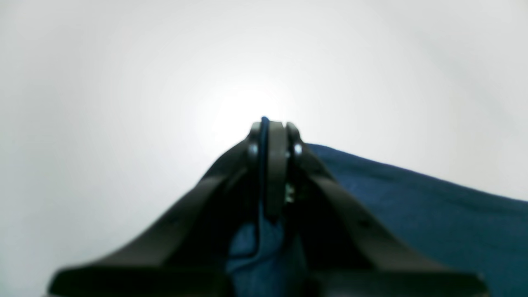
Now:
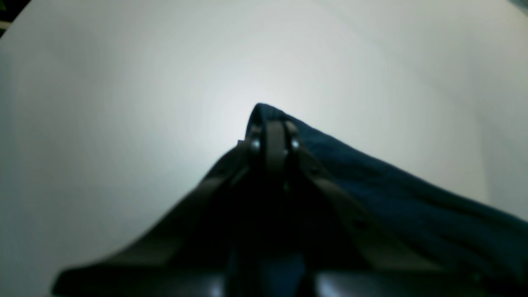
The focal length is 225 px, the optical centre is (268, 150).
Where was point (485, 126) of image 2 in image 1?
out of view
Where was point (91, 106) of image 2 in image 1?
out of view
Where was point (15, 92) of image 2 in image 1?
out of view
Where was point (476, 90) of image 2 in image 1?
out of view
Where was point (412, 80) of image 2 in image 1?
out of view
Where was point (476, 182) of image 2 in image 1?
out of view
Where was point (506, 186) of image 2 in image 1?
out of view
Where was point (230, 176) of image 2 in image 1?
on the gripper
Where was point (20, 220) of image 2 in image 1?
out of view
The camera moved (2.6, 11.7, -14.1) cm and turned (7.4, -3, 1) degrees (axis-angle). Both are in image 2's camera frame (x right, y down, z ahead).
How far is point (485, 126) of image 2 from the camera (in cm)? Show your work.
Same point in image 1: out of view, so can't triangulate
Estimated depth ≈ 24.7 cm
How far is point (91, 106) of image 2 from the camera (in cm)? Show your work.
Same point in image 1: out of view, so can't triangulate
Estimated depth ≈ 21.5 cm
